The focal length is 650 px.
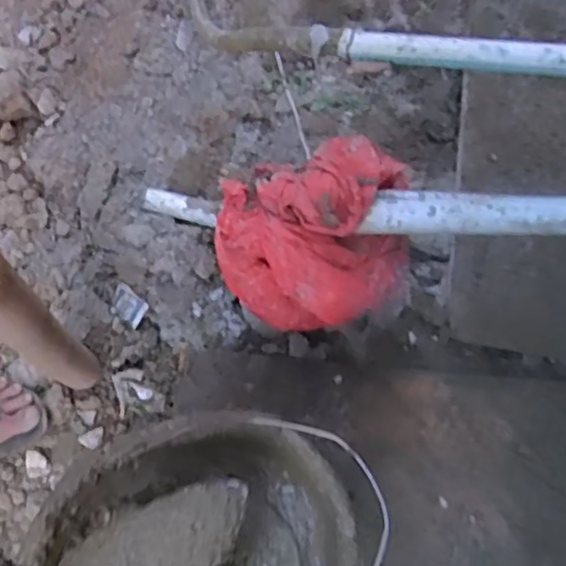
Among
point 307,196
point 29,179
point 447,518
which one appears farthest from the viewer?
point 29,179

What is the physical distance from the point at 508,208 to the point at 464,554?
385mm

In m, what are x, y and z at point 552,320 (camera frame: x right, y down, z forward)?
(0.303, 0.043, 0.744)

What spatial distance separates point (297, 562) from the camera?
2.022 feet

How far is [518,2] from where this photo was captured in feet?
2.889

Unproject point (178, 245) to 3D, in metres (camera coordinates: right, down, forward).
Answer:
(-0.147, -0.053, 0.912)

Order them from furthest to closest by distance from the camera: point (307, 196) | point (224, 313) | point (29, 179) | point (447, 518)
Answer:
point (29, 179), point (224, 313), point (447, 518), point (307, 196)

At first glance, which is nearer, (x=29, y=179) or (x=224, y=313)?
(x=224, y=313)

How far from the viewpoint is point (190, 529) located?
1.614ft

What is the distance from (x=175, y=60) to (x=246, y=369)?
48.7 centimetres

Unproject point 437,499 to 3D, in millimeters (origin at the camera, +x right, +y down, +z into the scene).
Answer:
(173, 243, 730)

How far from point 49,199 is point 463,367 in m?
0.664

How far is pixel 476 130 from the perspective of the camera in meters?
0.831

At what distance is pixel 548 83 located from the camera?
85.0cm

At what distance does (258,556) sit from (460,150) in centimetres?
53.9

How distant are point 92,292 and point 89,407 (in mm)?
169

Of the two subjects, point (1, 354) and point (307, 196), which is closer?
point (307, 196)

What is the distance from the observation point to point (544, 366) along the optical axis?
770 millimetres

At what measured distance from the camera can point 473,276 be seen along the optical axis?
0.749 m

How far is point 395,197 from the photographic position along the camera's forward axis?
0.607m

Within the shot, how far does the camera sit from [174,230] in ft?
2.998

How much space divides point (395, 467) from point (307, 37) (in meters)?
0.473

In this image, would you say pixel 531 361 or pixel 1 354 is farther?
pixel 1 354
